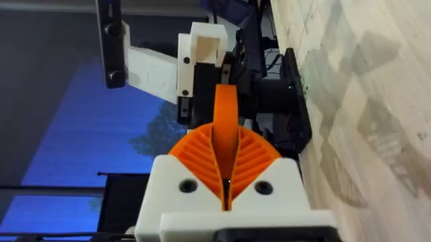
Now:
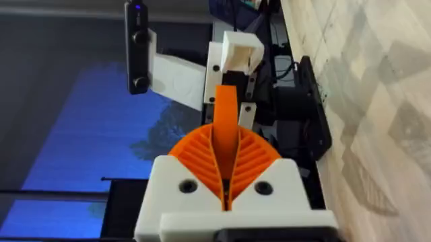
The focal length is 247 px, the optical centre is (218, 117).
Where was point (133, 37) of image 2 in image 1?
[105, 29]
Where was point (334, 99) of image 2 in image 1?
[314, 91]
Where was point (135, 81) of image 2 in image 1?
[110, 75]
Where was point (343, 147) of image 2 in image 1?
[321, 139]
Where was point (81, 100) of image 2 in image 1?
[77, 95]
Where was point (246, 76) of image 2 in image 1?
[218, 68]
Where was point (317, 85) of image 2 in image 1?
[300, 77]
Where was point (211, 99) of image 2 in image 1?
[184, 92]
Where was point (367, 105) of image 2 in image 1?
[342, 96]
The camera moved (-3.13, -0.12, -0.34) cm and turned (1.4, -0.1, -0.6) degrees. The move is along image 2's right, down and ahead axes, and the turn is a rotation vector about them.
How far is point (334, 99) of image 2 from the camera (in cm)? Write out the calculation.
Same point in image 1: (314, 91)
Lens distortion: small
Without the rotation = (314, 91) rotated by (-1.4, 0.1, 0.6) degrees = (315, 98)
Disparity in x = 315 - 334 = -19 px
Pixels from centre = 315 - 218 = 97 px
Depth = (focal length * move right - pixels from centre * move ahead) / disparity = (247 * (-3.13) - 97 * (-0.34)) / (-19) = (-773.11 - (-32.98)) / (-19) = -740.13 / (-19) = 39.0 cm
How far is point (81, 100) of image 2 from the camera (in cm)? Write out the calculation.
Same point in image 1: (77, 95)
Lens distortion: small
Without the rotation = (77, 95) rotated by (-1.4, 0.1, 0.6) degrees = (78, 100)
Disparity in x = 78 - 81 = -3 px, too small to triangulate
Depth by eye ≈ 305.5 cm
